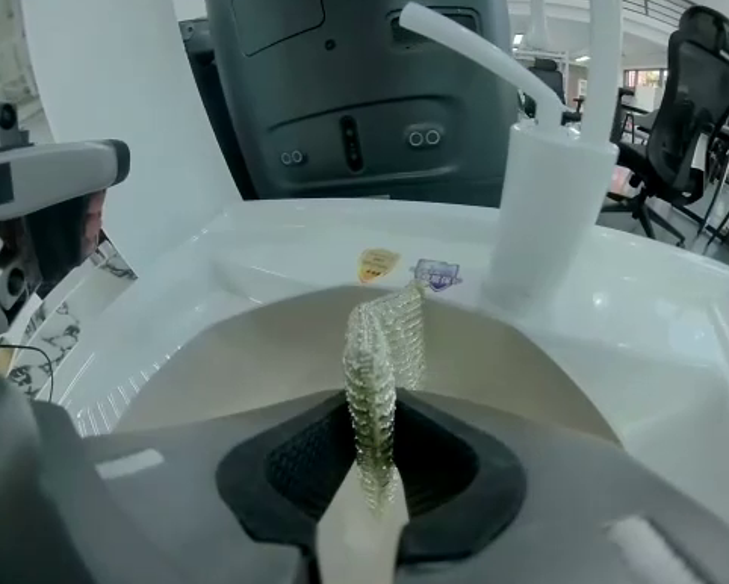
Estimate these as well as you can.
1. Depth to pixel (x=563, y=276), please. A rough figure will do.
0.10 m
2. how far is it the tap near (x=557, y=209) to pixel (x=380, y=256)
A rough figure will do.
0.14 m
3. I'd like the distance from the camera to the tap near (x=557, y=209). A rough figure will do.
0.08 m
